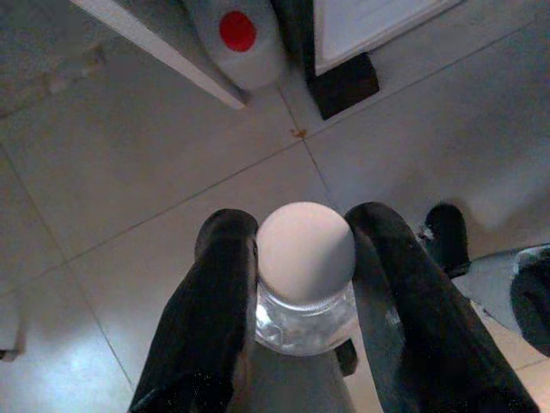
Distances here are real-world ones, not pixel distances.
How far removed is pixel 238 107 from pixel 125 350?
0.54 metres

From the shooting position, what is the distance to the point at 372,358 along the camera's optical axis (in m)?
0.08

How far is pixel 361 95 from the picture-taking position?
1.990 ft

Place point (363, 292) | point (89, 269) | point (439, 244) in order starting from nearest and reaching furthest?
1. point (363, 292)
2. point (439, 244)
3. point (89, 269)

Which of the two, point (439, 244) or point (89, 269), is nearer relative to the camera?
point (439, 244)

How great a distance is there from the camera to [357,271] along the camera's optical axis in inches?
3.46

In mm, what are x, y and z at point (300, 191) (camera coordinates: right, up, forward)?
(38, 28, 654)

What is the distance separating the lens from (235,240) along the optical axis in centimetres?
8.0

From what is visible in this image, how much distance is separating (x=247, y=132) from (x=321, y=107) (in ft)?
0.47

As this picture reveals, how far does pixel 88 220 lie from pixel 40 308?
22.9 cm

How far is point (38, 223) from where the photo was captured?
72.0cm

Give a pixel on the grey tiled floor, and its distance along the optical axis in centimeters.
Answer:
(146, 163), 67.4 centimeters

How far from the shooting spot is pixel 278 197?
660 millimetres

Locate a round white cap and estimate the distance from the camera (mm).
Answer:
(304, 252), 87 mm

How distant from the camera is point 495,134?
1.988ft

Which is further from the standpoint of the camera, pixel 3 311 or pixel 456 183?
pixel 3 311

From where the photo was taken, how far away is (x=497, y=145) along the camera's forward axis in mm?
608

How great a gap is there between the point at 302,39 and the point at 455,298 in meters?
0.43

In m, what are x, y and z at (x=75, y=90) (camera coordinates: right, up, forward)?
(-0.400, 0.226, 0.681)
